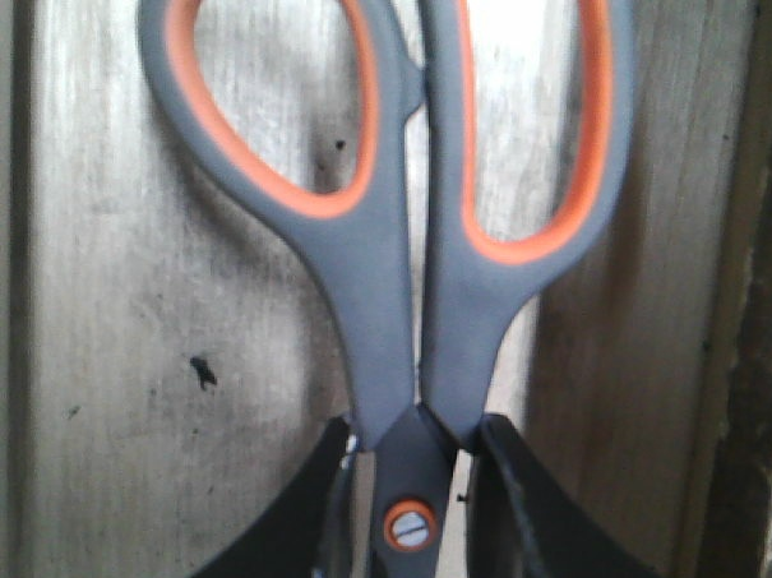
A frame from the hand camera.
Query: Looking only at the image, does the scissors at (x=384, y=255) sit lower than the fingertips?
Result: No
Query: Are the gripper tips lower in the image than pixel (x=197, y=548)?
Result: No
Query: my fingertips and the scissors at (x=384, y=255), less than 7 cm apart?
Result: Yes
